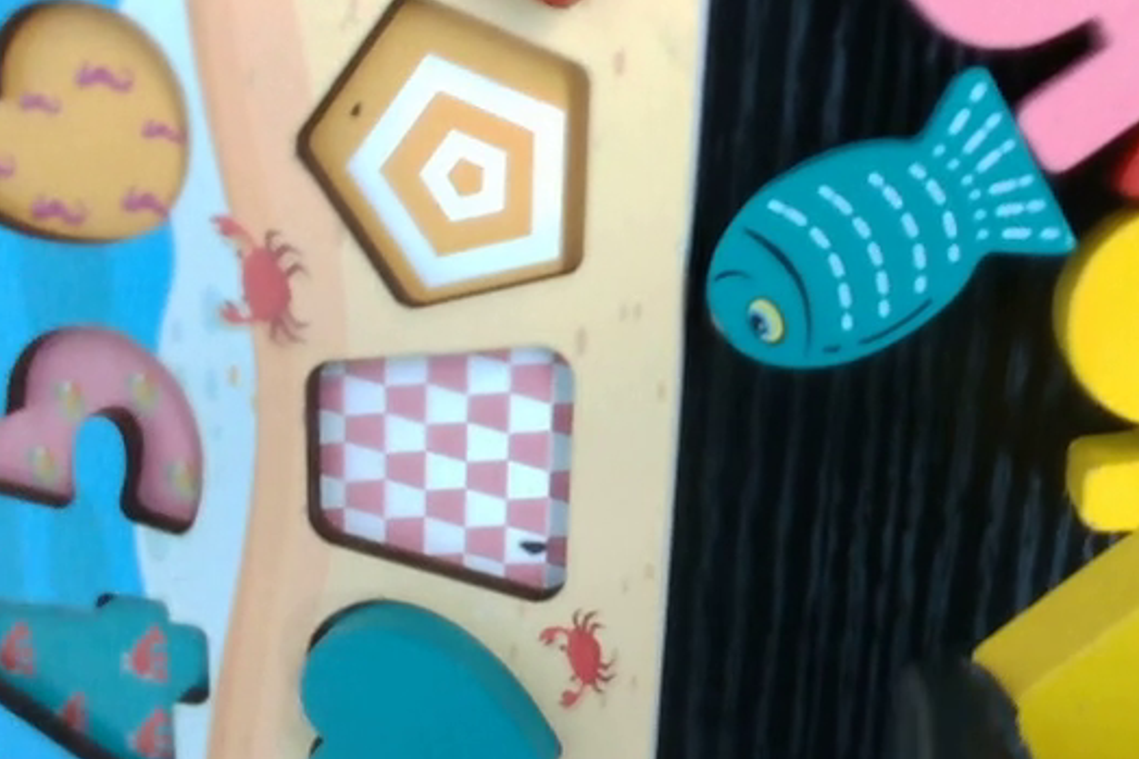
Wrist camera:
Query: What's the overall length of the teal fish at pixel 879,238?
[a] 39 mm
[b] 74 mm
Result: a
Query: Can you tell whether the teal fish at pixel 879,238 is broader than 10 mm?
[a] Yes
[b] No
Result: a
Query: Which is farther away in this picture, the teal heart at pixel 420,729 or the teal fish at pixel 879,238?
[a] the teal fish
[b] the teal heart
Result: b
